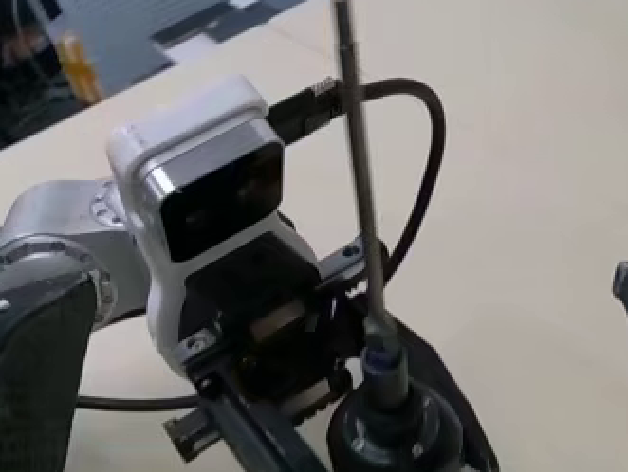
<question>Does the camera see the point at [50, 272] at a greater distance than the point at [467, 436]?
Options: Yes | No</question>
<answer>Yes</answer>
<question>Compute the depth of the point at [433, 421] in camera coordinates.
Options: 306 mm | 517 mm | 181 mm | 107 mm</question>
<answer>181 mm</answer>
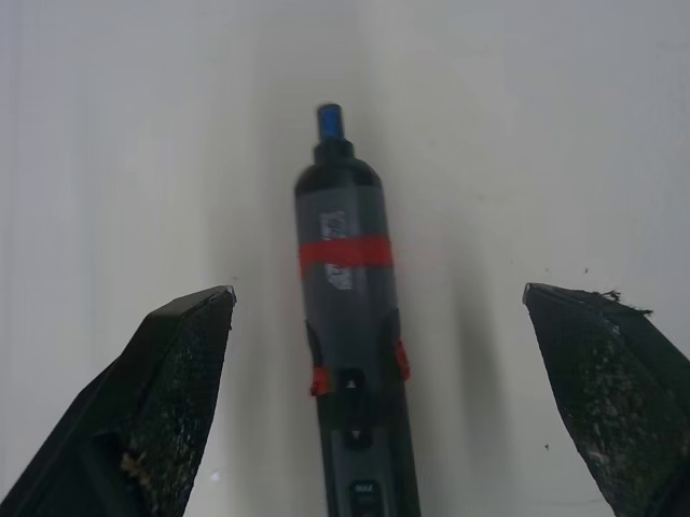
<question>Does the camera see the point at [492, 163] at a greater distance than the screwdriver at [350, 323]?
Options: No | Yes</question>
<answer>Yes</answer>
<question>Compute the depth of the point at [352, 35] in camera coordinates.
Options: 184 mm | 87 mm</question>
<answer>184 mm</answer>
